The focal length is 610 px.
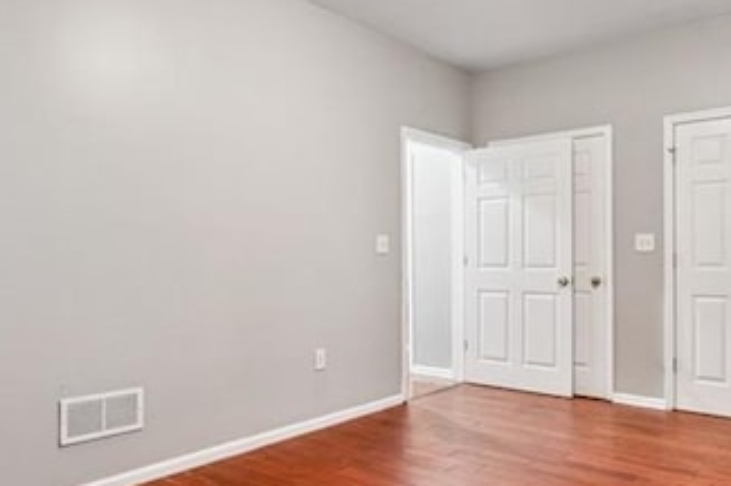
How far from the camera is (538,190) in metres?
4.96

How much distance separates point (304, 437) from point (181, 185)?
1695mm

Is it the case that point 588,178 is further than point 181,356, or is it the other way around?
point 588,178

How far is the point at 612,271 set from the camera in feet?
15.2

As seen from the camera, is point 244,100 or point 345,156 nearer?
point 244,100

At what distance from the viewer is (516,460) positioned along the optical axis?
3.29 meters

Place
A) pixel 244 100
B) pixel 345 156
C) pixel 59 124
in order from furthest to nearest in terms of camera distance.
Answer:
pixel 345 156 > pixel 244 100 > pixel 59 124

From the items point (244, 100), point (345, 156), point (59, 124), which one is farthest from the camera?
point (345, 156)

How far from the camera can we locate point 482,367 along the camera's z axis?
17.2 ft

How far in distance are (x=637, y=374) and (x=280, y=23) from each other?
11.5 feet

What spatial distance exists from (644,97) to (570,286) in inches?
58.6

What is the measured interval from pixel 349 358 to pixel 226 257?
1.24 meters

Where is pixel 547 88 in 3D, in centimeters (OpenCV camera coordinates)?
(147, -124, 501)

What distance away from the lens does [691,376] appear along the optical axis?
427cm

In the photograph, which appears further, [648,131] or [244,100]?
[648,131]

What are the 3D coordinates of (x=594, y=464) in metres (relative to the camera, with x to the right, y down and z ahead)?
(1.21, 1.17, 3.21)

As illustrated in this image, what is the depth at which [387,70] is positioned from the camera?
4571 millimetres

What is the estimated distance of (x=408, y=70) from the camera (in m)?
4.77

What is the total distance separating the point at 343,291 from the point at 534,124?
223cm

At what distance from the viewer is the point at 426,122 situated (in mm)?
4929

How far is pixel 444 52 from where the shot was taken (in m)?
4.94

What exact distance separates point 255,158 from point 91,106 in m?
0.99

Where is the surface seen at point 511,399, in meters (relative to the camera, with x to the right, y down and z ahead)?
(1.13, 1.22, 4.73)
